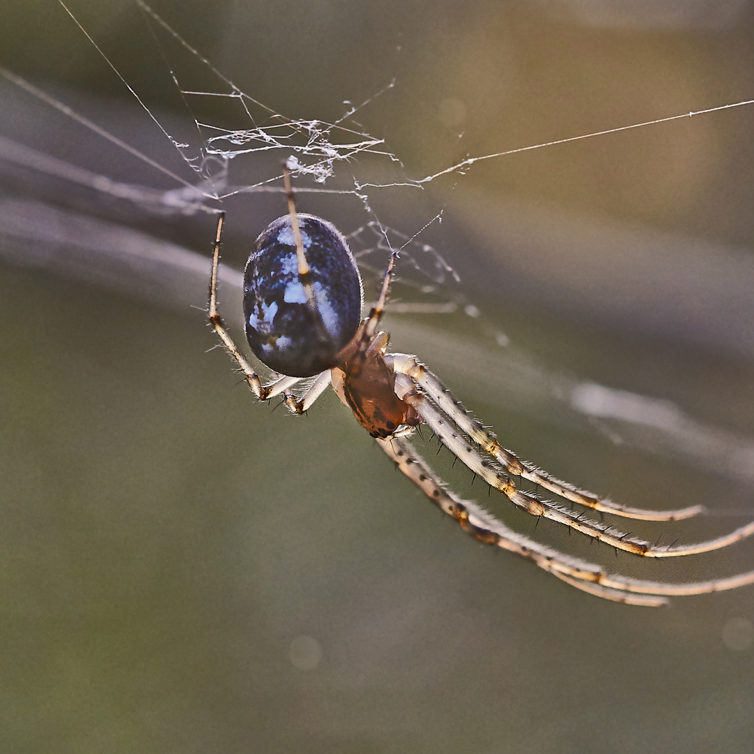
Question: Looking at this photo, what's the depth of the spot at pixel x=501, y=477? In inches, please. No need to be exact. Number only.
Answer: 1

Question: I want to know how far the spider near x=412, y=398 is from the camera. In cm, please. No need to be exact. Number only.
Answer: 2

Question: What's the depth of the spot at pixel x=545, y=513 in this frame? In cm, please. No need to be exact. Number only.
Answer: 2

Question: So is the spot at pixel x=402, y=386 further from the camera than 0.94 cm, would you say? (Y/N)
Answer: Y.

